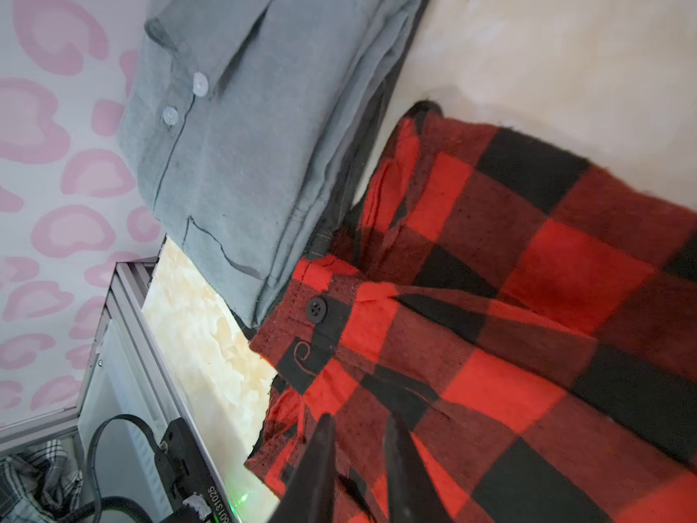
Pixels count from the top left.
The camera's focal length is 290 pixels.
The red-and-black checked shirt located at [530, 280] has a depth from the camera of 5.1 in.
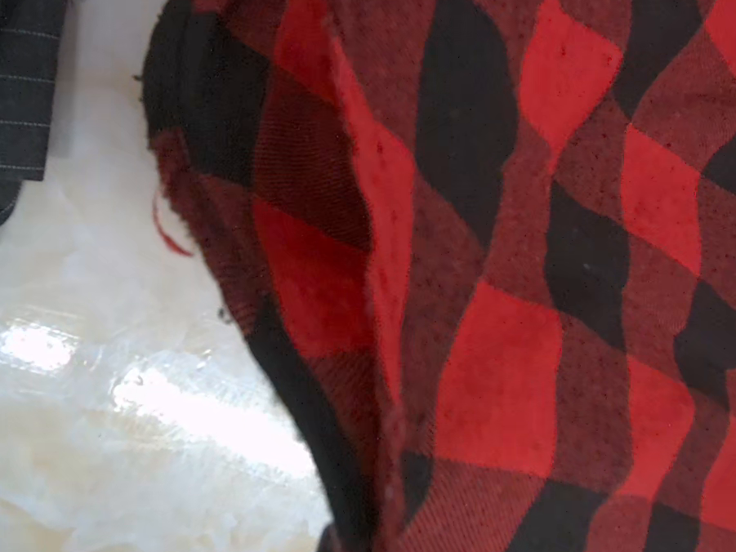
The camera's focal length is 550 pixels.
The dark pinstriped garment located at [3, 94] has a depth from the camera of 5.6 in.
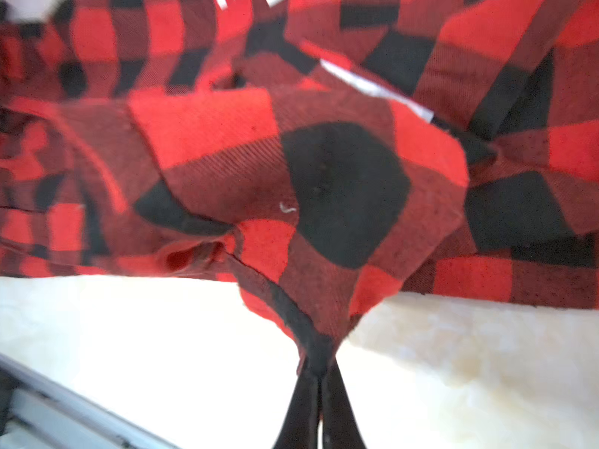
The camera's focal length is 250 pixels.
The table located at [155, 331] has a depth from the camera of 8.8 in.
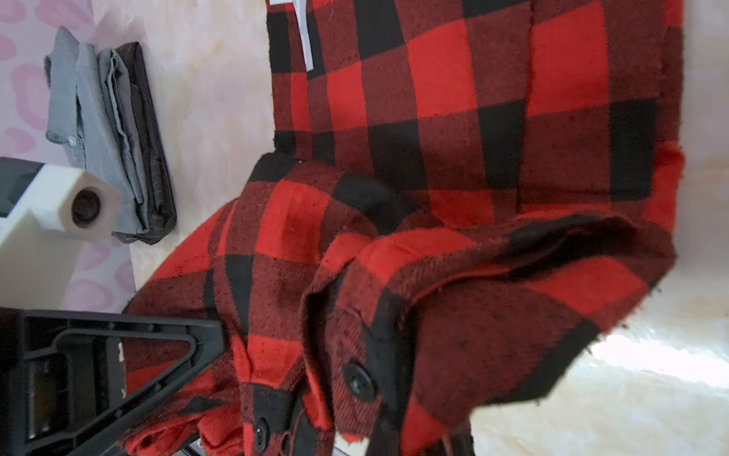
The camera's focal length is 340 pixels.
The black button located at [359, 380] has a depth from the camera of 3.7 in.
